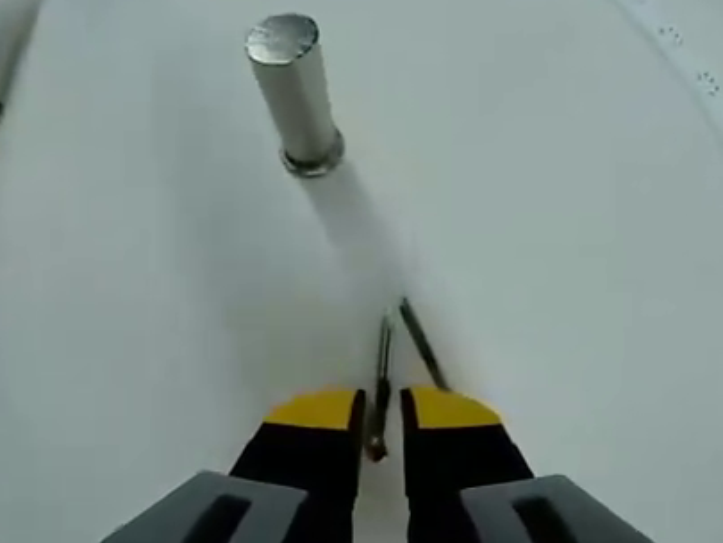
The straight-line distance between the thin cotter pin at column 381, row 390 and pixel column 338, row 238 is fifty-seven millimetres.
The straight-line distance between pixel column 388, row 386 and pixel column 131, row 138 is one hundred fifty-seven millimetres.
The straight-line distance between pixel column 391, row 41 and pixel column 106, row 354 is one hundred ninety-one millimetres.
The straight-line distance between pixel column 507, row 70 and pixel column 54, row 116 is two hundred fifty-one millimetres.
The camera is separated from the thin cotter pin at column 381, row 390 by one hundred twenty-eight millimetres.
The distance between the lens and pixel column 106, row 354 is one hundred thirty-one millimetres.
